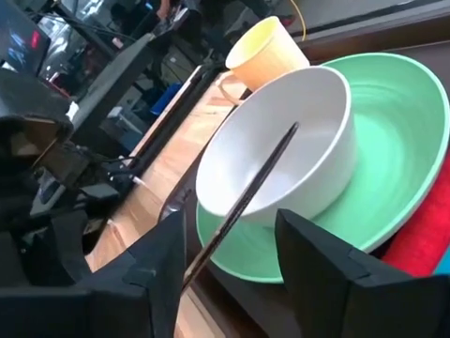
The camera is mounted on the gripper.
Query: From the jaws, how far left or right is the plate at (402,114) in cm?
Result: 16.4cm to the right
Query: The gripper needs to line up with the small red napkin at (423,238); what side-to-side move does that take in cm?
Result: 13.8cm to the right
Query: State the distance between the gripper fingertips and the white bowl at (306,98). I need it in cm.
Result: ~24.2cm
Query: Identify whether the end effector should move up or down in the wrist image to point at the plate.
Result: up
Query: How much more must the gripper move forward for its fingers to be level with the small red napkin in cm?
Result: ~7.6cm
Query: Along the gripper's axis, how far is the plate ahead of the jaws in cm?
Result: ~16.5cm
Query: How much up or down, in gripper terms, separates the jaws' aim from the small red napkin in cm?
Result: 5.7cm down
